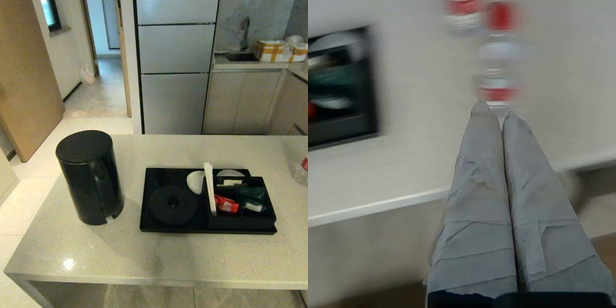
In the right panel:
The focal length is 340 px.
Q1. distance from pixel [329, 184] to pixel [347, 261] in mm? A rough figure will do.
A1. about 924mm

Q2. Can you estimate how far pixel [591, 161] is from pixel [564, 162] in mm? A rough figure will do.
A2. about 42mm

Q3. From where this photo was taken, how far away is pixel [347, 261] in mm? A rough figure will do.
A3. about 1351mm

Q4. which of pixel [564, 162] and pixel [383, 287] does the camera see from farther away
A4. pixel [383, 287]

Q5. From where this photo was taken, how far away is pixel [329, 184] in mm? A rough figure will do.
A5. about 540mm

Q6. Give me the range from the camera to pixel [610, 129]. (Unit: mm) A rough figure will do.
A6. about 544mm

